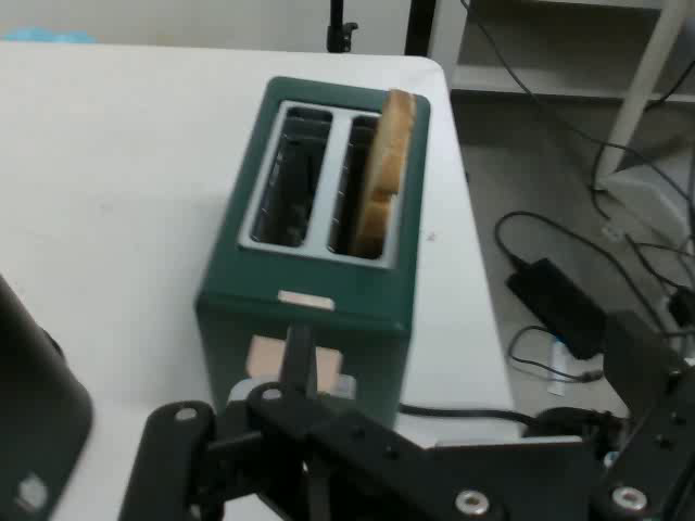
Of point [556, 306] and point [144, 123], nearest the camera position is point [144, 123].
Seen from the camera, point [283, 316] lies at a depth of 14.3 inches.
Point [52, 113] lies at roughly 28.5 inches from the camera.
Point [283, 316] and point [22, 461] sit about 7.2 inches from each other.
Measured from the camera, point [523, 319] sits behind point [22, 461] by 34.8 inches.
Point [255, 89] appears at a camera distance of 30.6 inches.
